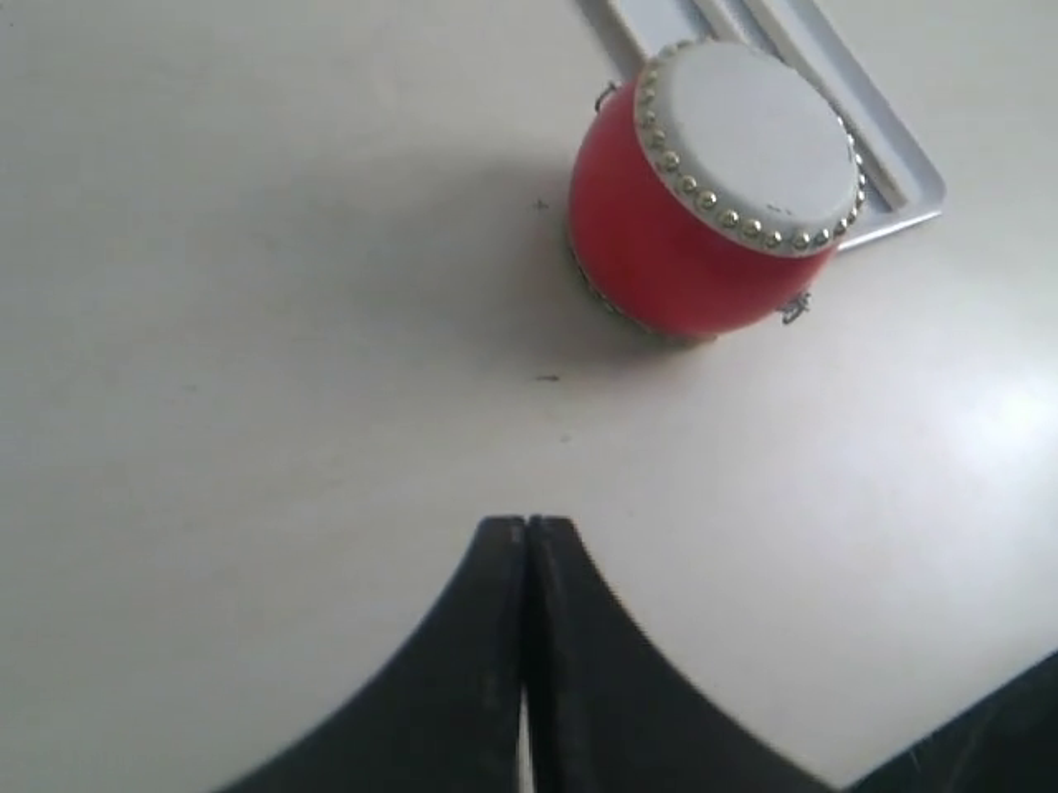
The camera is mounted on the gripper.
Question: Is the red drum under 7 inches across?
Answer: yep

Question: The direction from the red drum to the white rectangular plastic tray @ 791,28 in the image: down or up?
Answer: up

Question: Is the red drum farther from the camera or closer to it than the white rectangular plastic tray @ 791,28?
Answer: closer

